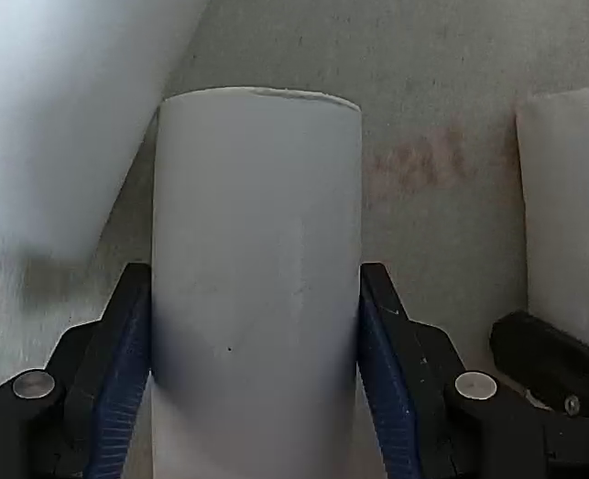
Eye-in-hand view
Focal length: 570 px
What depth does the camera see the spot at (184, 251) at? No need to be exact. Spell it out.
one hundred one millimetres
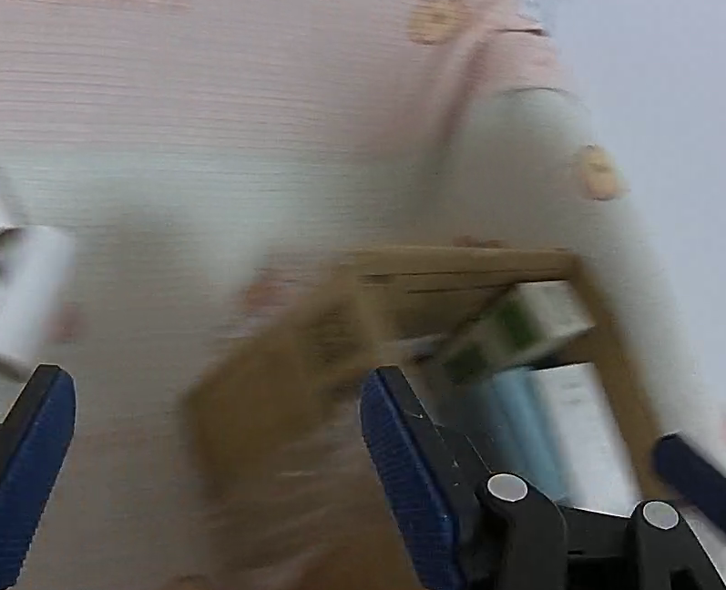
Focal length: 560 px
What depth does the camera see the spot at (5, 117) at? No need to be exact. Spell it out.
three hundred fifty-three millimetres
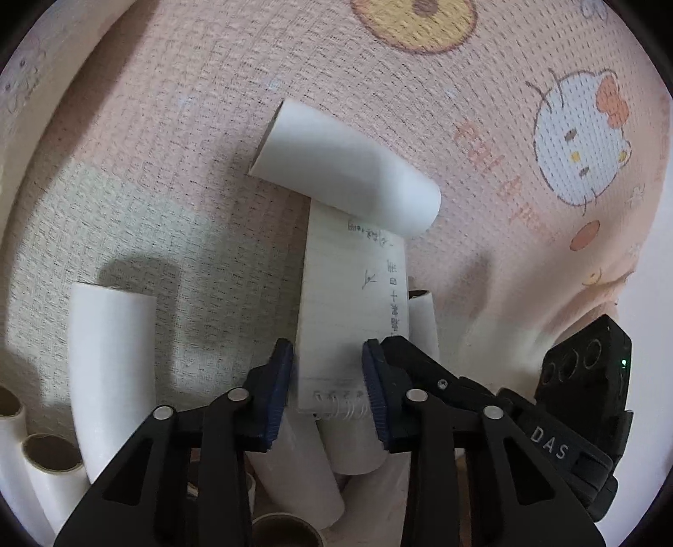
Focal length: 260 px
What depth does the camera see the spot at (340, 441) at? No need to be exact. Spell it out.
one hundred thirty-two millimetres
